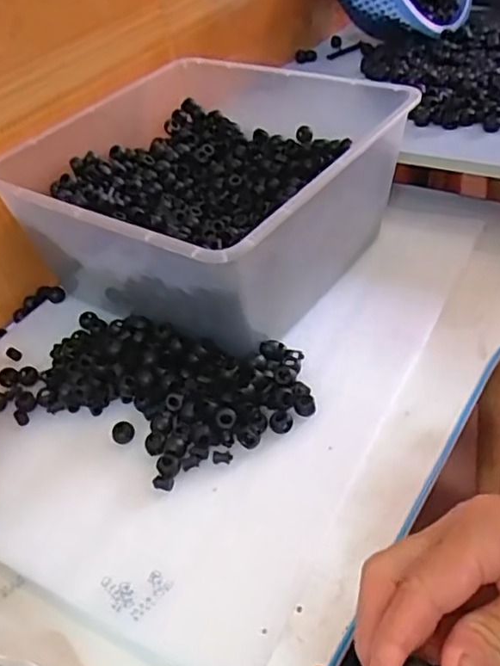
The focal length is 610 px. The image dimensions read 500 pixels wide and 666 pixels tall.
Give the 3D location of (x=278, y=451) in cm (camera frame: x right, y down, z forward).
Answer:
(2.1, 8.9, 45.4)

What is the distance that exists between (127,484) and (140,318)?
6.41 inches

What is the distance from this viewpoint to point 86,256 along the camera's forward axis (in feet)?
1.751

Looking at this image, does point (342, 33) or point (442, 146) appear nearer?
point (442, 146)

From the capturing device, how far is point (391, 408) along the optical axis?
488 mm

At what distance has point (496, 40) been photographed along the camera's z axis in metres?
0.854

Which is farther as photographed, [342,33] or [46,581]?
[342,33]

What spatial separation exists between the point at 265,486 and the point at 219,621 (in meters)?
0.098

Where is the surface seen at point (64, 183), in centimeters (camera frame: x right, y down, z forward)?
(-17.5, -14.1, 58.7)

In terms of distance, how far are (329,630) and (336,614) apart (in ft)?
0.035

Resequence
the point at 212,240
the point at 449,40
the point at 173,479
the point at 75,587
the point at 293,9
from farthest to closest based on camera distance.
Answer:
the point at 293,9 → the point at 449,40 → the point at 212,240 → the point at 173,479 → the point at 75,587

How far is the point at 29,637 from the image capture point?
38.6 centimetres

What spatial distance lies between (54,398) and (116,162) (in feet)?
0.888

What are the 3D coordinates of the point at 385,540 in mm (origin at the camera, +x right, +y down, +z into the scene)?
(89, 137, 395)

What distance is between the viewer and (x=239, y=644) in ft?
1.177

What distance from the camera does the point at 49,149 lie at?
60.5cm

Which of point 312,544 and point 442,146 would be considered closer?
point 312,544

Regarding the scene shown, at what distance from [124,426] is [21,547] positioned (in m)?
0.115

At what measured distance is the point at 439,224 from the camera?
665 millimetres

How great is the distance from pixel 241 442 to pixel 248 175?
326mm

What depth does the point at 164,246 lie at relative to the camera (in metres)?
0.432

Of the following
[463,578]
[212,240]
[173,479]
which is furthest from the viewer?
[212,240]

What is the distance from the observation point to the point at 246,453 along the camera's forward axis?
45.4cm
